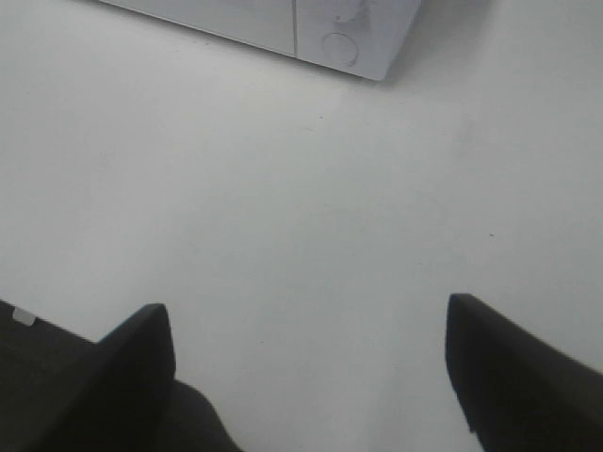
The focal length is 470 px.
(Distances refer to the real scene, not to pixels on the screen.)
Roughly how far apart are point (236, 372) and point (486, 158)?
11.32 inches

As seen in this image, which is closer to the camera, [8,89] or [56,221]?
[56,221]

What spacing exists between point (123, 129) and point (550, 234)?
39.5cm

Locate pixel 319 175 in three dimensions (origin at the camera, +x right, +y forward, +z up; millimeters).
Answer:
(16, 426, 30)

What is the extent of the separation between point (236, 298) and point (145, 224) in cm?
10.4

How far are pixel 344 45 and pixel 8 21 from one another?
0.38 metres

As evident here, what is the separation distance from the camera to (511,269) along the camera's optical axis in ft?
1.27

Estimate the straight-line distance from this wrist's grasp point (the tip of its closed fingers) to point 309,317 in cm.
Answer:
25.4

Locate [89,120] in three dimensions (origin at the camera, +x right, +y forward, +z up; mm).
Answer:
(-204, 457, 85)

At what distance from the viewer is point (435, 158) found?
43.5 centimetres

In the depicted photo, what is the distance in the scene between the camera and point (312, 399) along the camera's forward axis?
0.34m

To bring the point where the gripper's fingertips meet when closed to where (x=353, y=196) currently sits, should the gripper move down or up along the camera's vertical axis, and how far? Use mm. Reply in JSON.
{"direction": "up", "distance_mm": 42}

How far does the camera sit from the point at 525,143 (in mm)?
443

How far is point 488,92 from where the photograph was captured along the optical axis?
470mm

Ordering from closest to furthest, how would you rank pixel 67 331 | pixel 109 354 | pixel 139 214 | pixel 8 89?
pixel 109 354
pixel 67 331
pixel 139 214
pixel 8 89

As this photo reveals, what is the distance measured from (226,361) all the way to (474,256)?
0.710ft

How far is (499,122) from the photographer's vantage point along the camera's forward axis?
0.45 metres

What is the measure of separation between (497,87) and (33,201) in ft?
1.47

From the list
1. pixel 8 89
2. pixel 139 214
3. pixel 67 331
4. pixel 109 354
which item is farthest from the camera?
pixel 8 89

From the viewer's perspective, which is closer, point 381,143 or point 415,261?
point 415,261

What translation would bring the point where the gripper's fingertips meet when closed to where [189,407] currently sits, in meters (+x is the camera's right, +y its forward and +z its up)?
(-0.080, 0.219, -0.111)

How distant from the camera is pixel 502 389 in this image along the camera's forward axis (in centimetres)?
9.3

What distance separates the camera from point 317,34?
0.43m

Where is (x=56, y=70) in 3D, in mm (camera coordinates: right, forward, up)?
(-251, 487, 142)

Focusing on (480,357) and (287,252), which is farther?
(287,252)

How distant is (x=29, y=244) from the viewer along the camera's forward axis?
1.303ft

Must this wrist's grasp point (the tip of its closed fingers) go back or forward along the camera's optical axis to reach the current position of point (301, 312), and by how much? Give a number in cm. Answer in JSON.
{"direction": "forward", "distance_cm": 25.0}
